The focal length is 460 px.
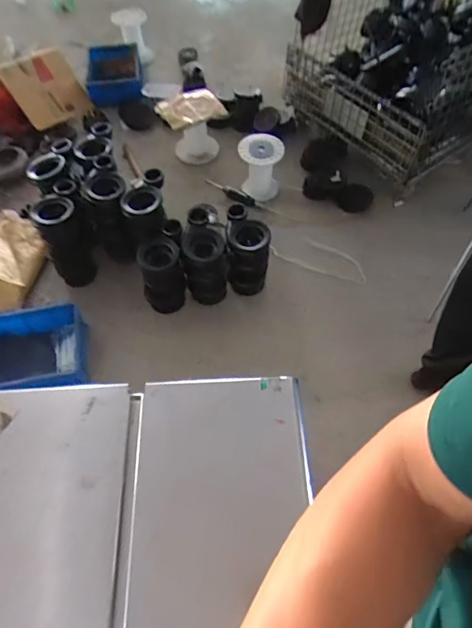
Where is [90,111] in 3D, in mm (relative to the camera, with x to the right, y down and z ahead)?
(-695, -970, 2181)

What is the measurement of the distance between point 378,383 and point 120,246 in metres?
1.05

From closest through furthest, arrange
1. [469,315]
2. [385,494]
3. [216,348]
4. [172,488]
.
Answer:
[385,494] → [172,488] → [469,315] → [216,348]

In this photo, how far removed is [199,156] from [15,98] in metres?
0.87

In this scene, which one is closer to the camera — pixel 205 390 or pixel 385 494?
pixel 385 494

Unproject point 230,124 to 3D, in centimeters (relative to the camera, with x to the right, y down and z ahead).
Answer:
(-2.5, -91.1, 218.9)

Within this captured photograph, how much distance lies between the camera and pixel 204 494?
2.285 ft

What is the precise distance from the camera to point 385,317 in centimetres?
173.9

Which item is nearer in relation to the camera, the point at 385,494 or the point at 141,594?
the point at 385,494

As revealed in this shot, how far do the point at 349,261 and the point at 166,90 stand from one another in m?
1.23

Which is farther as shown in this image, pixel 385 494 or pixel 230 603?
pixel 230 603

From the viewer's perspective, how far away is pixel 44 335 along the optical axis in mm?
1599

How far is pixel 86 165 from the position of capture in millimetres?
1644

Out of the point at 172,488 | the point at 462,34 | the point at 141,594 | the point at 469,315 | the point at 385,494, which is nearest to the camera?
the point at 385,494

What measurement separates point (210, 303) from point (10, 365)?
740mm

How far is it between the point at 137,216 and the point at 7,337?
615 millimetres

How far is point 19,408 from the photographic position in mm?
737

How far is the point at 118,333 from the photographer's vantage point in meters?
1.61

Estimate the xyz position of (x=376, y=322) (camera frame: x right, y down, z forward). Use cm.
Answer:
(52.6, 3.2, 170.6)

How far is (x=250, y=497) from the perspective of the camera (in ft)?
2.31

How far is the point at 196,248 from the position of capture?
5.149ft

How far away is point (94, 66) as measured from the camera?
2.25m

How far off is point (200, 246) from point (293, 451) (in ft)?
3.25
